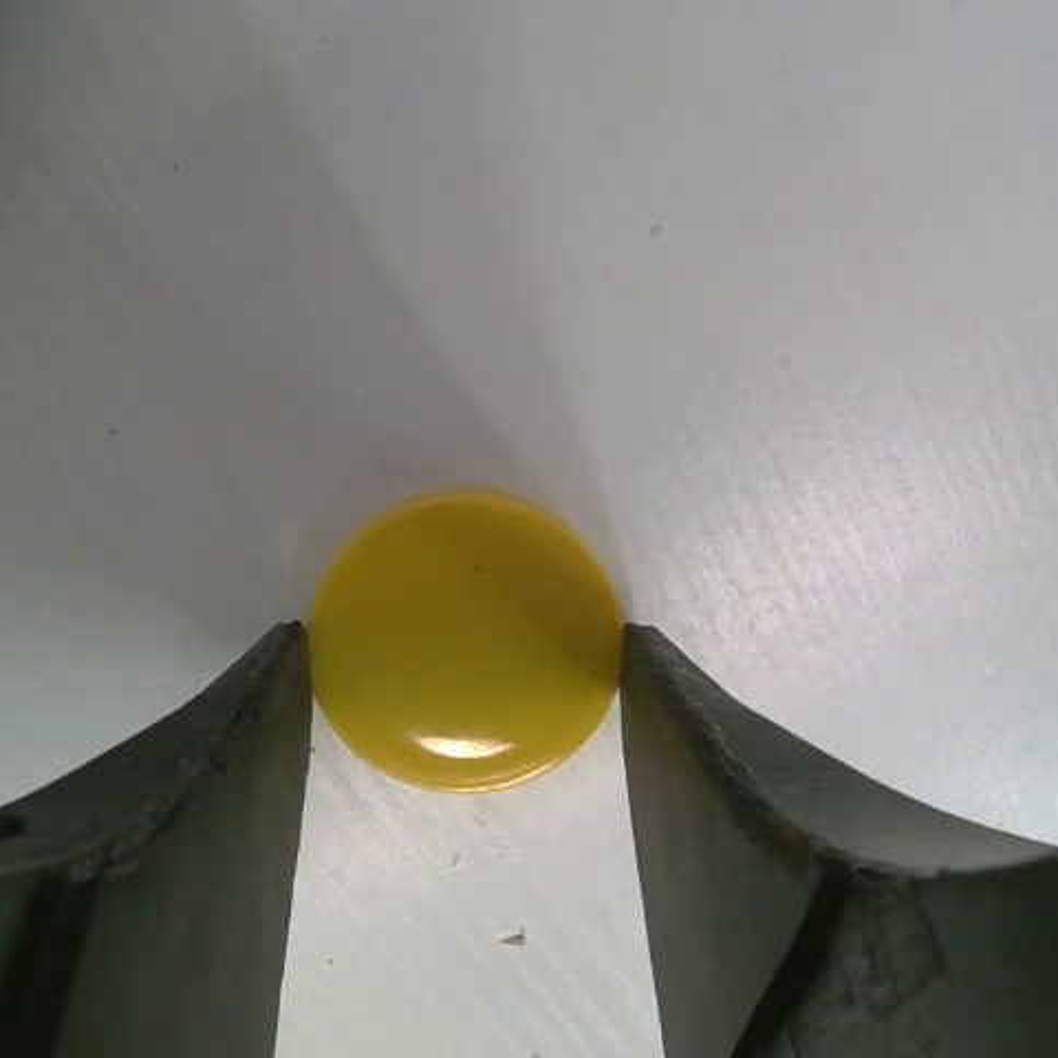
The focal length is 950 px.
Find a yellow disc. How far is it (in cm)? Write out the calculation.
Position in the image: (463, 616)
Edge pixels: (466, 492), (466, 790)
Span in the image = 790 - 492 = 298 px
Real span: about 4.6 cm
Depth = focal length * real span / span in the image = 950 * 4.6 / 298 = 14.7 cm
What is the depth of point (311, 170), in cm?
13.3
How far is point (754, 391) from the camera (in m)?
0.143
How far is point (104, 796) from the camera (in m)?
0.081
